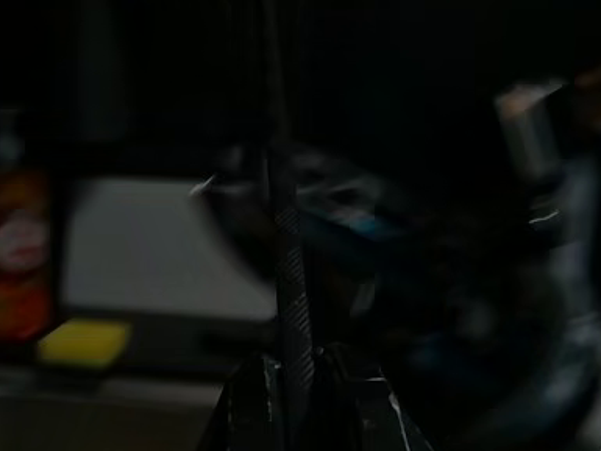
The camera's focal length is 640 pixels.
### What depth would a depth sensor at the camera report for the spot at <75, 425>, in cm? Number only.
64.9

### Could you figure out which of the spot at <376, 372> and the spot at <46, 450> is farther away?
spot at <46, 450>

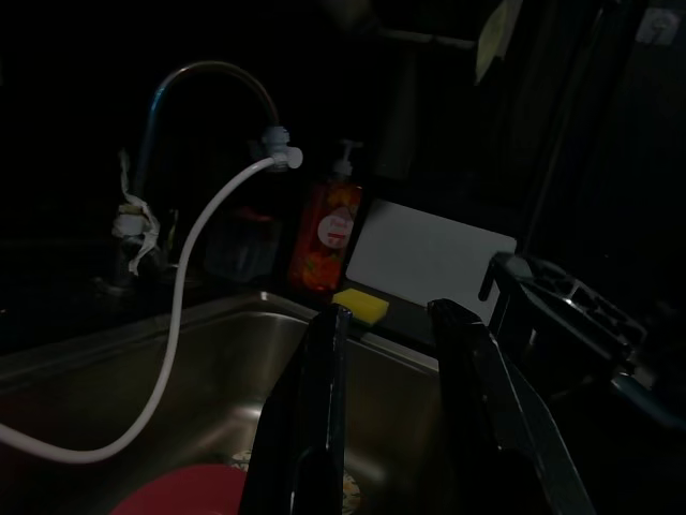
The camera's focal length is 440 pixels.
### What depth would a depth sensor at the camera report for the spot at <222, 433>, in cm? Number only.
64.8

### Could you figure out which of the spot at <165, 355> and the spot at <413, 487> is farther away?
spot at <413, 487>

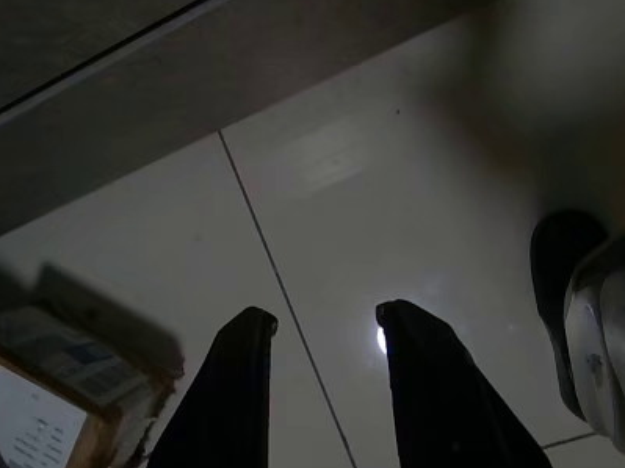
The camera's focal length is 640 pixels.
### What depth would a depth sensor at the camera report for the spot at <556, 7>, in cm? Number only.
62.8

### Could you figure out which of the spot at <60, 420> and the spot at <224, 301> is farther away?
spot at <224, 301>

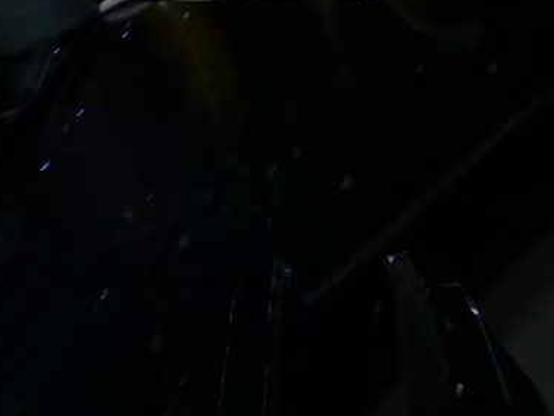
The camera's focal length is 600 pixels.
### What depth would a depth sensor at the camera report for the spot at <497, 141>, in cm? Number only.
15.4

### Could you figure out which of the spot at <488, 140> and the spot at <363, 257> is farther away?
spot at <488, 140>

